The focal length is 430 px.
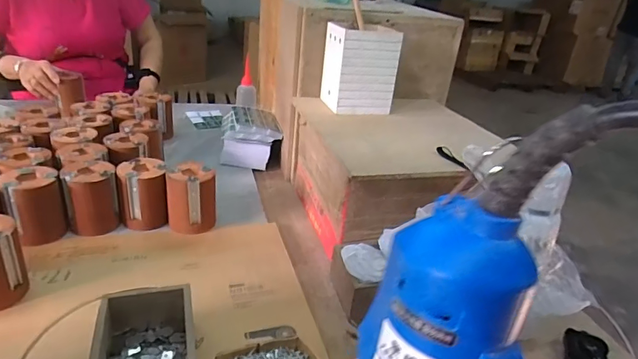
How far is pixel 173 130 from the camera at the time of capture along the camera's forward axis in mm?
1077

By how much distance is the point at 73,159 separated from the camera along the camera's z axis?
713 millimetres

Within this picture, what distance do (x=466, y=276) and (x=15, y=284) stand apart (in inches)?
24.32

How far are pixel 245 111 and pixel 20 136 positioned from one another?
43.9 centimetres

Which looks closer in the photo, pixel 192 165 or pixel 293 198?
pixel 192 165

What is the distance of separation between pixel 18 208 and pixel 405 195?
0.564 meters

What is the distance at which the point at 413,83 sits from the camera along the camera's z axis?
884mm

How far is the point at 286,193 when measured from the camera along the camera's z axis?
89.7 cm

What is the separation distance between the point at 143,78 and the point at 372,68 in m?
0.933

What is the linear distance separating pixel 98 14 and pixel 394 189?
111.4cm

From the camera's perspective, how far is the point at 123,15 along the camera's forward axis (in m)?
1.333

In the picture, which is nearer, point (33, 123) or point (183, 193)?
point (183, 193)

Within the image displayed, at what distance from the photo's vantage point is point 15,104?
3.439ft

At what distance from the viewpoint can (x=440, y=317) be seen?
119mm

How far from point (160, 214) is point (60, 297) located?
0.635 ft

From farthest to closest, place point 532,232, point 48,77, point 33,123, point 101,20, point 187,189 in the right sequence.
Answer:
point 101,20, point 48,77, point 33,123, point 187,189, point 532,232

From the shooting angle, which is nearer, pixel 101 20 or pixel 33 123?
pixel 33 123

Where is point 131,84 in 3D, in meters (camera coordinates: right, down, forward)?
(-0.605, -0.308, 1.394)

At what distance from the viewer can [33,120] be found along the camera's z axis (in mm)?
829

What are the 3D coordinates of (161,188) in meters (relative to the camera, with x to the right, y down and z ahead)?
(-0.258, 0.015, 0.705)

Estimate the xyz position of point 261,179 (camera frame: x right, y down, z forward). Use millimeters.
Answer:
(-126, 1, 945)

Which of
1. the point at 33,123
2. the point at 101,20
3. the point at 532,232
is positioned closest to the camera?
the point at 532,232

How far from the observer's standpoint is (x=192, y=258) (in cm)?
67.8
